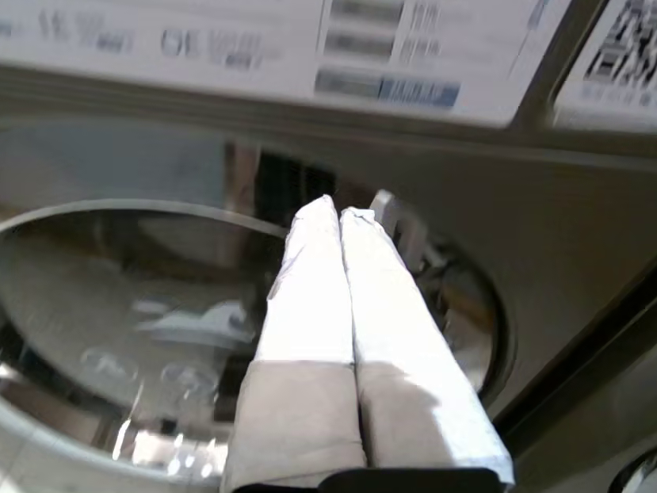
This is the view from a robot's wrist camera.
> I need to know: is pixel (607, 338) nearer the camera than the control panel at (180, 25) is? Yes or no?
No
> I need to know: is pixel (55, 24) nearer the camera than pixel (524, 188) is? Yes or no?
Yes
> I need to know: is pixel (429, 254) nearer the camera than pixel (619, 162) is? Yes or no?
No
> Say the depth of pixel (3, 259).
Approximately 37.8 cm
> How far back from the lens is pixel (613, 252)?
Approximately 36.1 cm
